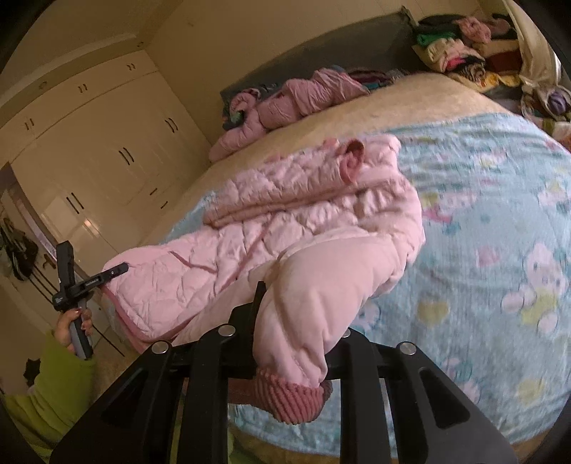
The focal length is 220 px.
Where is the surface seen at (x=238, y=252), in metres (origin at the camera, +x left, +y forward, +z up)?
(0.079, 0.376, -0.032)

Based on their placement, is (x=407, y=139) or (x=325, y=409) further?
(x=407, y=139)

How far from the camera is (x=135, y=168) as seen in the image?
1.948 m

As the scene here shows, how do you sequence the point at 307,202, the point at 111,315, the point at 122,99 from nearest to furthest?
the point at 307,202 → the point at 111,315 → the point at 122,99

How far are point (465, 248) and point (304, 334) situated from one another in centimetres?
23.3

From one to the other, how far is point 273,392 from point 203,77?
302.1 centimetres

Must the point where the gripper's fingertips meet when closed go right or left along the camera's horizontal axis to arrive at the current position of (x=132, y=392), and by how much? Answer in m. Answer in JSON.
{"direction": "left", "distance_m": 0.051}

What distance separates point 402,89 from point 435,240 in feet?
3.672

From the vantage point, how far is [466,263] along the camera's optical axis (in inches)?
6.82

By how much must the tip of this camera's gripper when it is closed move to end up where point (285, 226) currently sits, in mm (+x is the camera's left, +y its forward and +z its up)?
(-2, 232, 48)

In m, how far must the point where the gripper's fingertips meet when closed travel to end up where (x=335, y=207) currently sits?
0.239

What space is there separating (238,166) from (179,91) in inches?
90.47

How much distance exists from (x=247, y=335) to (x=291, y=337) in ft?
0.065

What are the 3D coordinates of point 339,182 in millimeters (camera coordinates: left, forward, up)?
(-90, 339, 84)

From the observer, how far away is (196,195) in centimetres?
116.7

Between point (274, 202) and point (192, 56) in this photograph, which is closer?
point (274, 202)

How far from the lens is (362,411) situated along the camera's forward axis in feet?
0.131

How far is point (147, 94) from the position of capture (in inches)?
78.37

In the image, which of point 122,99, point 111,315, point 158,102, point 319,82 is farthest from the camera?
point 158,102

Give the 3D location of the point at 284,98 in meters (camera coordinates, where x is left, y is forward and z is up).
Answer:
(-0.004, 1.316, 0.939)

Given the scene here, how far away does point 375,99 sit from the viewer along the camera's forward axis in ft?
3.007

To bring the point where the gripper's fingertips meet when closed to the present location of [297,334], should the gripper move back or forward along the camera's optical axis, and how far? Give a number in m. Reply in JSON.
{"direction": "back", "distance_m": 0.062}

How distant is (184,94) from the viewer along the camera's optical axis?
233.2 centimetres

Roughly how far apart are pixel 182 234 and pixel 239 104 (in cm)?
135.1

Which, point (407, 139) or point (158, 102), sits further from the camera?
point (158, 102)

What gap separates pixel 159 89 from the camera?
6.990 ft

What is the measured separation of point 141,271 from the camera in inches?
13.96
